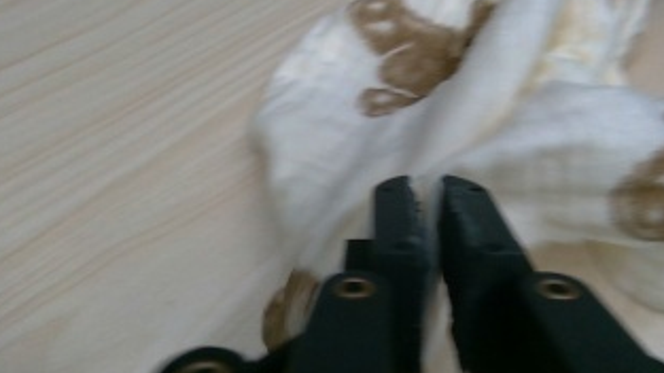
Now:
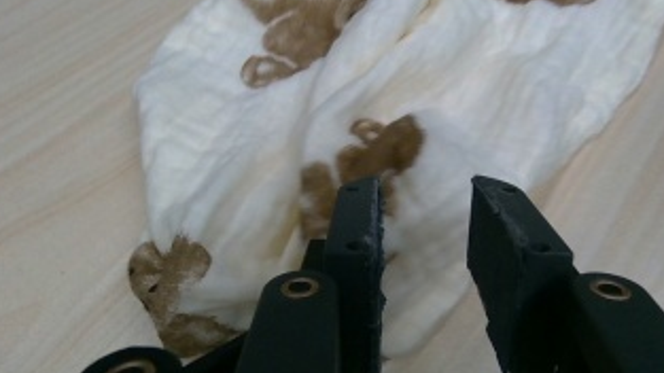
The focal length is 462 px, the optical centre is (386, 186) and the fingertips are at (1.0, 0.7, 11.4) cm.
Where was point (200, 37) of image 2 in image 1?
[314, 66]
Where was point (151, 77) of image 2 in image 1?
[271, 111]
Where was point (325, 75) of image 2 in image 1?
[455, 110]
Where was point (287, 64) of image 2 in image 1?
[406, 95]
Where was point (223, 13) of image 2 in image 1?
[337, 42]
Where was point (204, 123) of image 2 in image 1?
[327, 154]
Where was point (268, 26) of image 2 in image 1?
[383, 57]
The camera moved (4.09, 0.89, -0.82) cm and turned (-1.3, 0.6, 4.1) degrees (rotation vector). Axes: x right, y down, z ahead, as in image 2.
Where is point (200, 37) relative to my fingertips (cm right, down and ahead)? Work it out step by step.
In image 1: (314, 66)
Lens distortion: small
Without the rotation = (314, 66) rotated by (1.3, -0.6, -4.1) degrees = (300, 60)
Disparity in x = 300 − 200 = 100 px
Pixels from centre = 300 − 386 = -86 px
Depth = (focal length × move right − pixels from centre × move ahead) / disparity = (462 × 4.09 − (-86) × (-0.82)) / 100 = (1889.58 − 70.52) / 100 = 1819.06 / 100 = 18.2 cm
Right of the camera = (x − centre x) × depth / focal length = (200 − 386) × 18.2 / 462 = -7.3 cm
Down from the camera = (y − centre y) × depth / focal length = (37 − 186) × 18.2 / 462 = -5.9 cm
Offset = (right, down, depth) − fingertips = (-7.3, -5.9, 18.2) − (1.0, 0.7, 11.4) = (-8.3, -6.6, 6.8) cm
If I closed now, would that point be between the fingertips? no
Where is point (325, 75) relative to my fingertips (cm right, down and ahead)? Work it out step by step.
In image 1: (455, 110)
Lens distortion: small
Without the rotation = (455, 110) rotated by (1.3, -0.6, -4.1) degrees = (444, 95)
Disparity in x = 444 − 325 = 119 px
Pixels from centre = 444 − 386 = 58 px
Depth = (focal length × move right − pixels from centre × move ahead) / disparity = (462 × 4.09 − 58 × (-0.82)) / 119 = (1889.58 − (-47.56)) / 119 = 1937.14 / 119 = 16.3 cm
Right of the camera = (x − centre x) × depth / focal length = (325 − 386) × 16.3 / 462 = -2.2 cm
Down from the camera = (y − centre y) × depth / focal length = (75 − 186) × 16.3 / 462 = -3.9 cm
Offset = (right, down, depth) − fingertips = (-2.2, -3.9, 16.3) − (1.0, 0.7, 11.4) = (-3.2, -4.6, 4.9) cm
If I closed now, would that point be between the fingertips? no
